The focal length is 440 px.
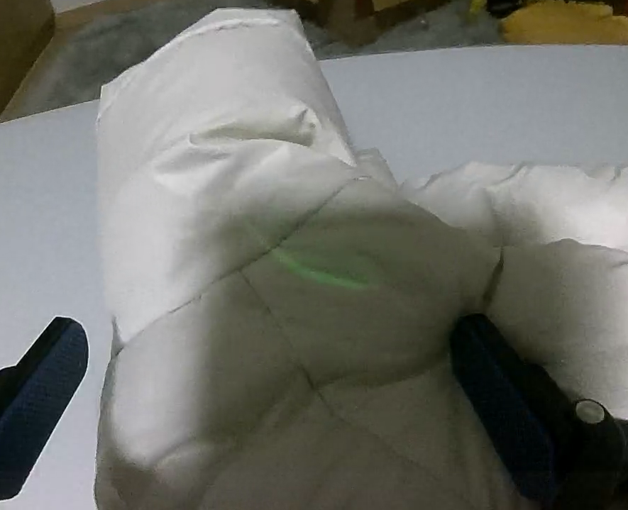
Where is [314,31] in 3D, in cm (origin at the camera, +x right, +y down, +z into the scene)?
(0.9, -49.5, 88.5)

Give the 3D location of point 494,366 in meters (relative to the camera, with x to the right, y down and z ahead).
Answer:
(0.040, 0.026, 0.090)

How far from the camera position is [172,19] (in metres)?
1.071

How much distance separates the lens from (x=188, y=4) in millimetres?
1118

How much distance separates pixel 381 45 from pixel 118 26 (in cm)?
81.2

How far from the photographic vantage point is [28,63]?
1.059 m

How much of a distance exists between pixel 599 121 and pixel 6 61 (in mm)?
1375

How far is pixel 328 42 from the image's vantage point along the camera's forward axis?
0.883 metres

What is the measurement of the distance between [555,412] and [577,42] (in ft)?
3.610

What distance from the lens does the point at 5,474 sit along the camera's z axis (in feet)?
0.194

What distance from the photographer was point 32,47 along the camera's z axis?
107.8 cm

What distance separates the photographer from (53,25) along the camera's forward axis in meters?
1.192

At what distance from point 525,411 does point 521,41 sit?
1.023 metres

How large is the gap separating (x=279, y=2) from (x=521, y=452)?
1144 millimetres

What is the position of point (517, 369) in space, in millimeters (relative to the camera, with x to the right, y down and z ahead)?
(45, 26, 86)

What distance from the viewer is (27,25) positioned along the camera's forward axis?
1.032 m

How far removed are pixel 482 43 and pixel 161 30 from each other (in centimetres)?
85.1

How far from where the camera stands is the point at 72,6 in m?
1.172
